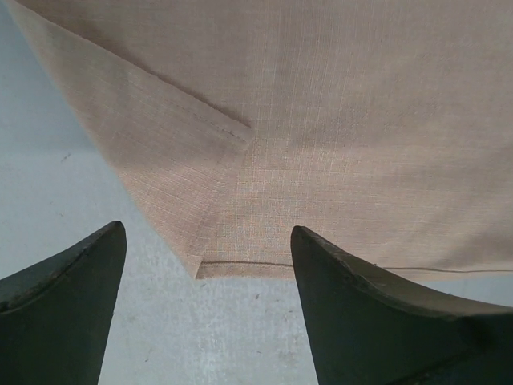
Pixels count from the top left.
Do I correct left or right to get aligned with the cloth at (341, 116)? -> The cloth at (341, 116) is positioned to the gripper's right.
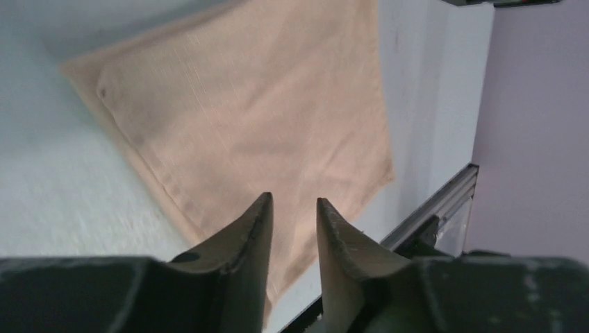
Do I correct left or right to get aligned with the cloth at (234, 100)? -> The cloth at (234, 100) is positioned to the gripper's left.
